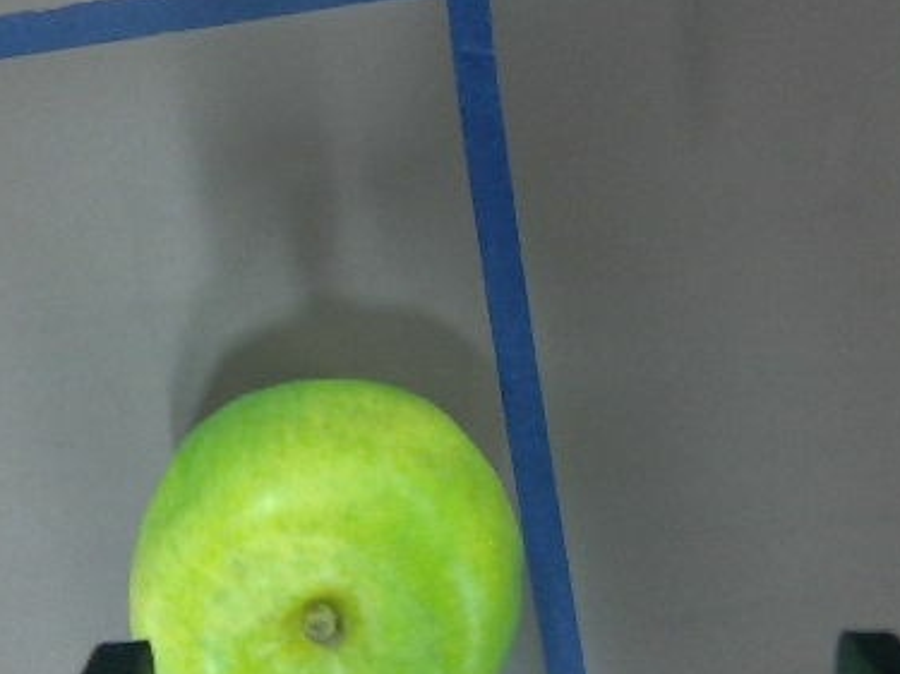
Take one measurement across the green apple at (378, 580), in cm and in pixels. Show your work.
Physical size ≈ 7.7 cm
Opposite edges: (133, 580), (519, 580)
Apparent size = 519 − 133 = 386 px
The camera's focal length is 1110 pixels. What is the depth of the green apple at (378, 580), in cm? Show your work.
Depth = focal length × physical size ÷ apparent size = 1110 × 7.7 ÷ 386 = 22.1 cm
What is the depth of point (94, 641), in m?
0.282
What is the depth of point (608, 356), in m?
0.271
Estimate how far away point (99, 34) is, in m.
0.256
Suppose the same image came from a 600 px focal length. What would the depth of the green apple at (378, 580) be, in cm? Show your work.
Depth = focal length × physical size ÷ apparent size = 600 × 7.7 ÷ 386 = 12.0 cm
